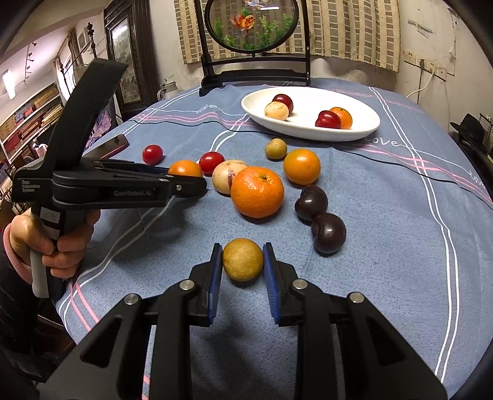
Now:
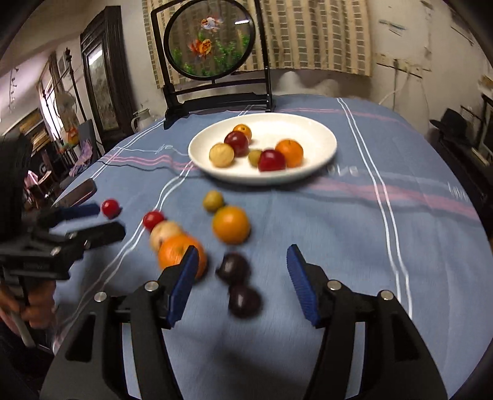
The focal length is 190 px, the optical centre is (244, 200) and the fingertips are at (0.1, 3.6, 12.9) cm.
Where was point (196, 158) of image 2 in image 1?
[252, 112]
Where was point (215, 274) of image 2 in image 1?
[294, 207]
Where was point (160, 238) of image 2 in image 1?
[229, 172]
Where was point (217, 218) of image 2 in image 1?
[289, 158]
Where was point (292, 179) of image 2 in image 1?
[347, 139]
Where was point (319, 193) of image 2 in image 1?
[369, 154]
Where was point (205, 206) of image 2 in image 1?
[269, 152]
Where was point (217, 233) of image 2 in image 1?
[289, 173]
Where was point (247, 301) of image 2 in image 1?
[337, 229]
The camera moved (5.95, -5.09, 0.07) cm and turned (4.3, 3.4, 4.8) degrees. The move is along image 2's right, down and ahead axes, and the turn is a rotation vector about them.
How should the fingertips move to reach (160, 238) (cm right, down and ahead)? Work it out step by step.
Match in image 1: (229, 172)
Lens distortion: too large to triangulate
Depth ≈ 17.9 cm
Right of the camera ≈ -8.6 cm
Down from the camera ≈ 3.9 cm
Offset = (right, down, depth) - fingertips = (-8.6, 3.9, 17.9) - (0.1, 3.6, 12.9) = (-8.7, 0.3, 5.0) cm
Would the fingertips close on that exact spot? no
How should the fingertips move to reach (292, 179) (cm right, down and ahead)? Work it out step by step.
Match in image 1: (347, 139)
Lens distortion: too large to triangulate
Depth ≈ 23.3 cm
Right of the camera ≈ 6.1 cm
Down from the camera ≈ -2.7 cm
Offset = (right, down, depth) - fingertips = (6.1, -2.7, 23.3) - (0.1, 3.6, 12.9) = (6.0, -6.3, 10.4) cm
Would the fingertips close on that exact spot? no
